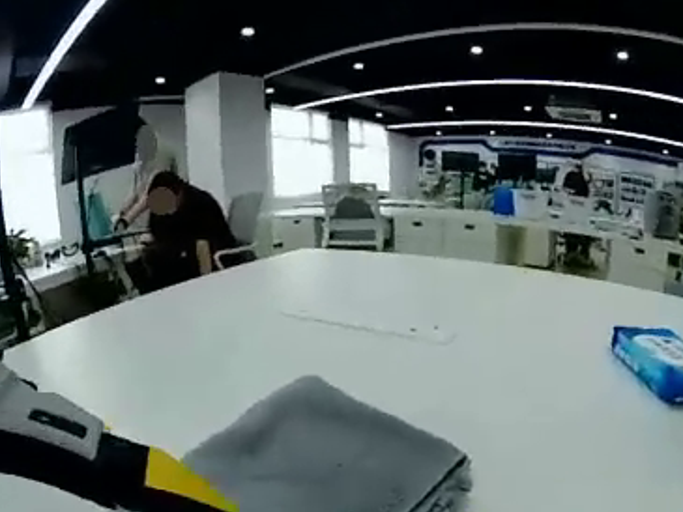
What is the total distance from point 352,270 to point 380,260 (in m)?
0.15

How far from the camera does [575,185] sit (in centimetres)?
536.3

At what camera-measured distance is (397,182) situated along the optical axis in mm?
6096

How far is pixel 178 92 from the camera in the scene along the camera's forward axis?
4378 mm

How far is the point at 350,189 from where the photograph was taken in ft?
9.94

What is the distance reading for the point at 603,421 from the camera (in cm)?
28.7

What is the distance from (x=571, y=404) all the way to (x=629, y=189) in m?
6.52

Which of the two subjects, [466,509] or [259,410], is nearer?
[466,509]

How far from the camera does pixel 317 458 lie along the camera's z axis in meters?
0.21

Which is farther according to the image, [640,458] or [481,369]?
[481,369]

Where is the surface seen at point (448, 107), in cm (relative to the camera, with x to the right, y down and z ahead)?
(168.5, -251.3, 601.6)

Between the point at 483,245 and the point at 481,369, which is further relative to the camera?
the point at 483,245

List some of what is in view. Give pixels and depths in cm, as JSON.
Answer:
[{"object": "towel", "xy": [320, 484], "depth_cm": 19.3}, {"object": "blue packet", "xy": [672, 361], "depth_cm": 32.5}]

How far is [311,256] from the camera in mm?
1221

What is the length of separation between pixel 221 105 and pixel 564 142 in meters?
5.23

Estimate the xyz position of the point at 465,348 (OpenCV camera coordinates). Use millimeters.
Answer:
(157, 113, 472)

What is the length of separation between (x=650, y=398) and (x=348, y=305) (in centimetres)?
49.3

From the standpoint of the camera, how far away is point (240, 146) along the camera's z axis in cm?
426.9
